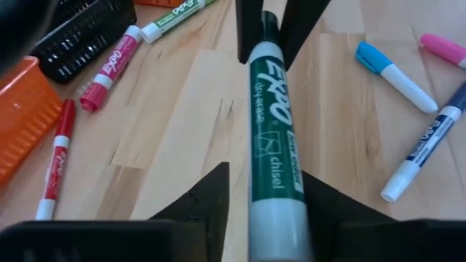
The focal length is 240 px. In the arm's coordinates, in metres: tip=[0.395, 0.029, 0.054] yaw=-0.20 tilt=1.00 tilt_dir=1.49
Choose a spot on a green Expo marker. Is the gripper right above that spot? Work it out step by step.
Green Expo marker: at (275, 138)
Spot straight below the gripper: (256, 174)
Offset right in the picture: about 0.010 m
Offset up in the picture: about -0.005 m, ignoring height (the point only appears above the landing spot because of the viewpoint)
Picture right, in the arm's axes = (cos(yaw), sin(yaw)) = (cos(-0.20), sin(-0.20)) = (0.980, -0.199)
Picture up, in the arm's axes = (-sin(yaw), cos(yaw)) = (0.199, 0.980)
Move = offset right * picture right + offset up * picture up = 0.010 * (0.980, -0.199) + (-0.005) * (0.199, 0.980) = (0.009, -0.007) m
New position = tip + move = (0.395, 0.029) + (0.009, -0.007) = (0.404, 0.022) m
Length of the move = sqrt(0.009^2 + (-0.007)^2) = 0.011 m
Lined up (within 0.02 m)? 0.011 < 0.02, so yes
